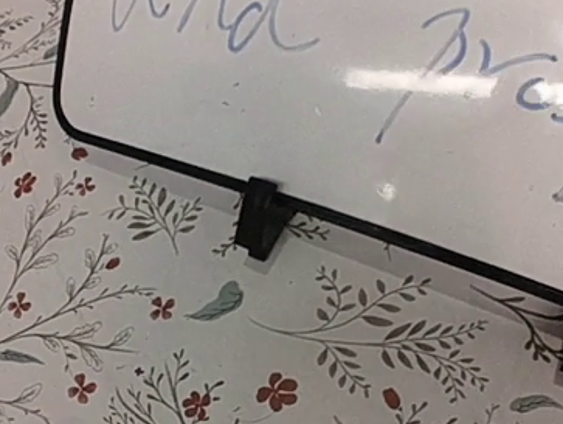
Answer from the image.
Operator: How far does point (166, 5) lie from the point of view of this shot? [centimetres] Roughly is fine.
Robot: About 24 centimetres
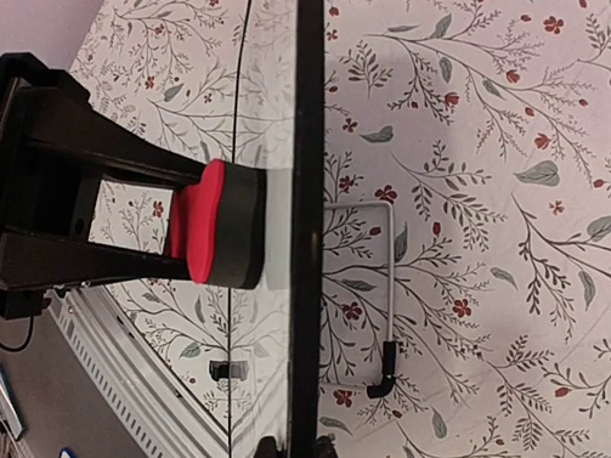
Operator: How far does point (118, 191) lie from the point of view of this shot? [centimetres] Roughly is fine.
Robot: About 48 centimetres
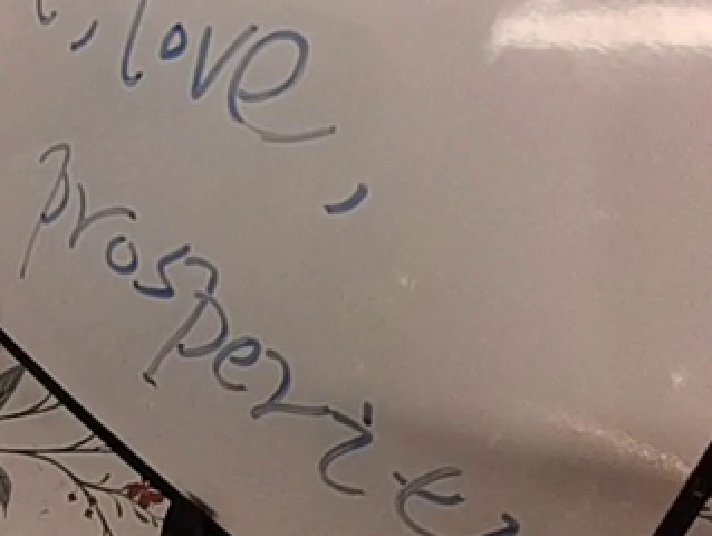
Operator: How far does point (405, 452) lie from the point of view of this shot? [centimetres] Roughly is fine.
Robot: About 18 centimetres
